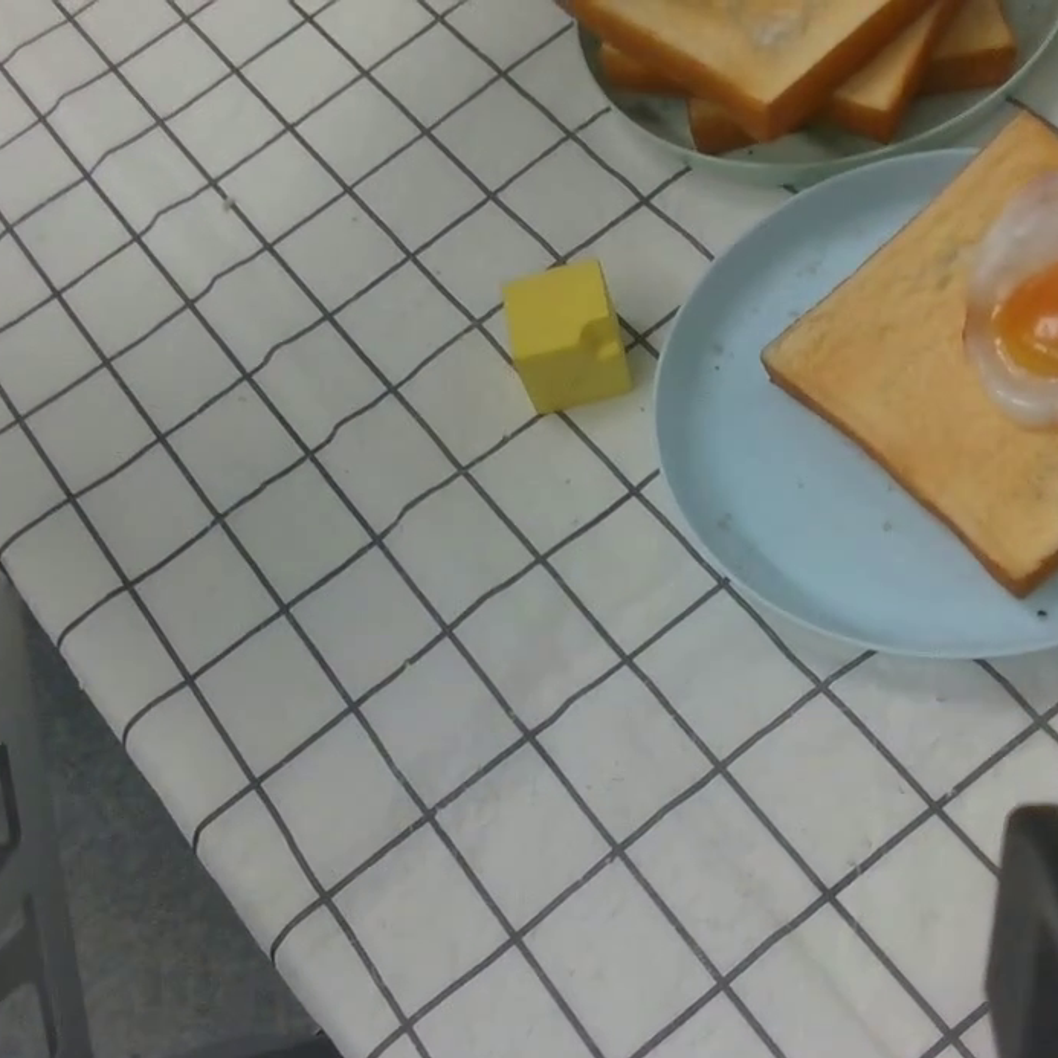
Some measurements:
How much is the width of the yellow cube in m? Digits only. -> 0.038
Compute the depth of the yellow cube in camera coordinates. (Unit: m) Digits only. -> 0.460
